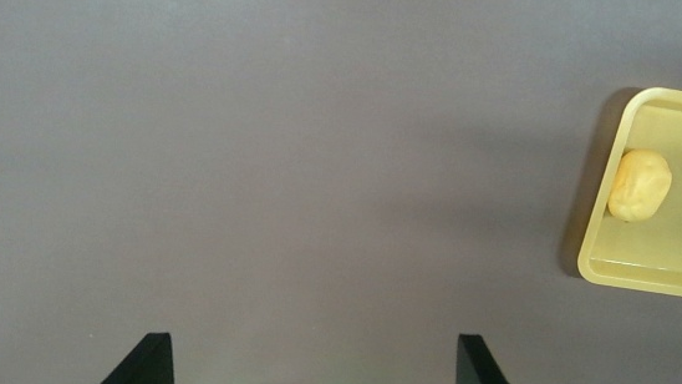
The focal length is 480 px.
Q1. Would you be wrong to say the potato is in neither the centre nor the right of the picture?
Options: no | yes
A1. yes

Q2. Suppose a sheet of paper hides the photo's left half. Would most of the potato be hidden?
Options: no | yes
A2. no

